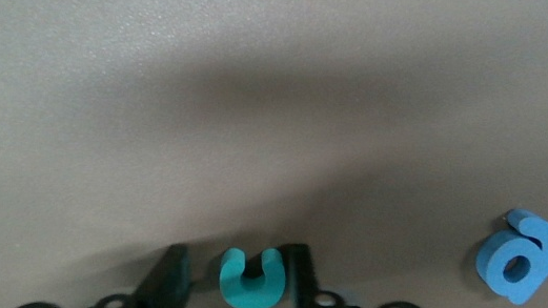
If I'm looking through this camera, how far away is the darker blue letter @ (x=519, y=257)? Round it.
16 centimeters.
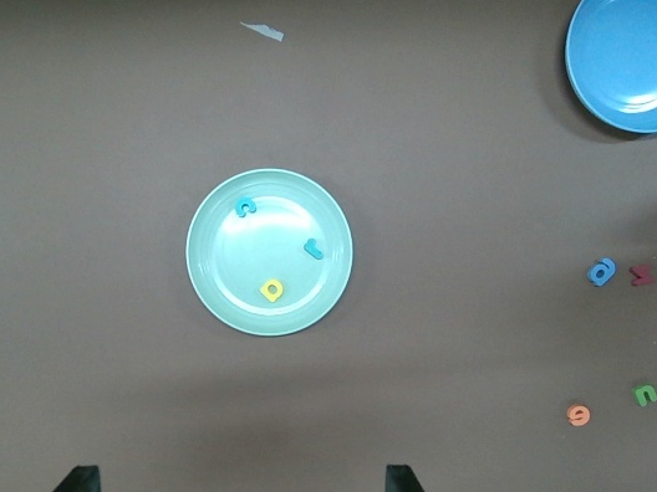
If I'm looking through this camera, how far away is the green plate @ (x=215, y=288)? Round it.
59 centimeters.
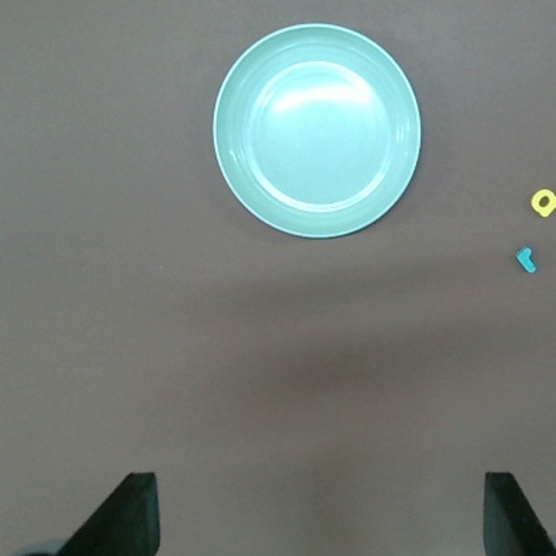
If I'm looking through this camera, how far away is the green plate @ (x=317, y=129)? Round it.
54 centimeters.
